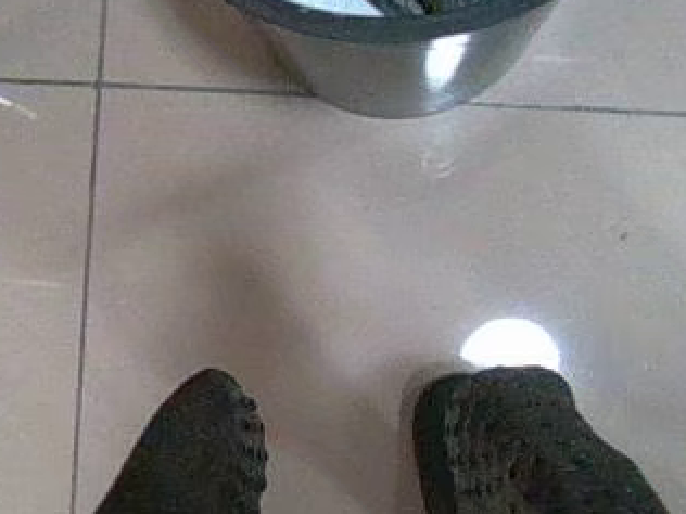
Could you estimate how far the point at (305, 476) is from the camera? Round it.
It's 59 centimeters away.
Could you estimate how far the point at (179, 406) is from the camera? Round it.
It's 9 centimeters away.
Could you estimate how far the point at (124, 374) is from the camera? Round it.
It's 61 centimeters away.
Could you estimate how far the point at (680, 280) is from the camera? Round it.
It's 59 centimeters away.
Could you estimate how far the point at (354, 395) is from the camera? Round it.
It's 60 centimeters away.
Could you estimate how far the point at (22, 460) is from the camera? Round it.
It's 61 centimeters away.
